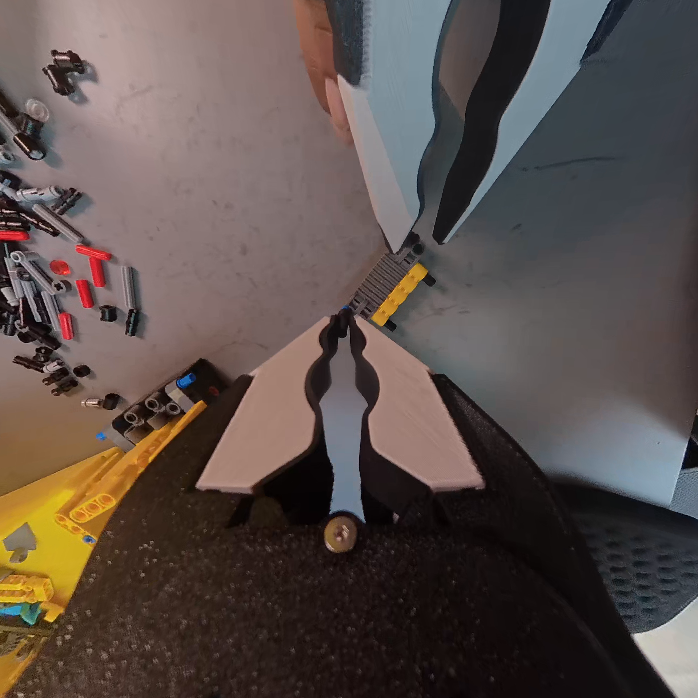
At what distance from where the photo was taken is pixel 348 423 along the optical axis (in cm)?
20.0

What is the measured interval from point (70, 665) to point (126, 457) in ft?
0.427

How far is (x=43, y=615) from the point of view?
0.267 metres

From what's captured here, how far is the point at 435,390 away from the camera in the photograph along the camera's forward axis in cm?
9.0

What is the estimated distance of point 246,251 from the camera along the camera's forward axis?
0.159m

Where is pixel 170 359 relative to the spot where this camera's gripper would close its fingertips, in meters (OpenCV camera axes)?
(-0.112, 0.021, 0.031)

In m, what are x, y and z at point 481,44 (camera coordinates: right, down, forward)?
(0.057, -0.131, 0.126)

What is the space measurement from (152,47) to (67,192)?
7.8 cm

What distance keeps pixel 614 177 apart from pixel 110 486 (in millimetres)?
269

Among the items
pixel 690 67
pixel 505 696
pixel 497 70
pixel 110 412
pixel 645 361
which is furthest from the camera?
pixel 110 412

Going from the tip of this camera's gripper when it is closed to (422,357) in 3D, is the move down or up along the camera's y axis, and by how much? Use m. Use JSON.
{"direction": "down", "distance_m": 0.020}

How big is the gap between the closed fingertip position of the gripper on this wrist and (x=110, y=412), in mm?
178

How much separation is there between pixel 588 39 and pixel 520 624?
5.13 inches

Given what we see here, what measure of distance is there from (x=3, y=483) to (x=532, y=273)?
39.9 cm

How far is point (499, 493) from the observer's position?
0.207 feet

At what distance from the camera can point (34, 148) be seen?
0.137 metres

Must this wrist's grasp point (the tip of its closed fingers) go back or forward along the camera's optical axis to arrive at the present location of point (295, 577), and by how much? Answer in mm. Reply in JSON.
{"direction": "back", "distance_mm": 106}

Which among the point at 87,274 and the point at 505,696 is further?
the point at 87,274

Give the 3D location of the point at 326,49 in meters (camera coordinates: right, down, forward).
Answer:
(-0.006, -0.085, 0.083)

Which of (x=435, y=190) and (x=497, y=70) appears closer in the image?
(x=497, y=70)

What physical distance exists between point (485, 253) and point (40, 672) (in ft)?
0.626

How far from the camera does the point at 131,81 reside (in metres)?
0.132

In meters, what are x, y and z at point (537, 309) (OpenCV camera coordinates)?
(0.109, -0.022, 0.168)

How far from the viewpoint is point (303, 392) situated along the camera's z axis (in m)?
0.089

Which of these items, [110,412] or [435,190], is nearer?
[435,190]

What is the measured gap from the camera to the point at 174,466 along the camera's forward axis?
0.067 meters

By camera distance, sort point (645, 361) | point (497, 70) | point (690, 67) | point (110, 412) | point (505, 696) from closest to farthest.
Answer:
point (505, 696) → point (497, 70) → point (690, 67) → point (645, 361) → point (110, 412)
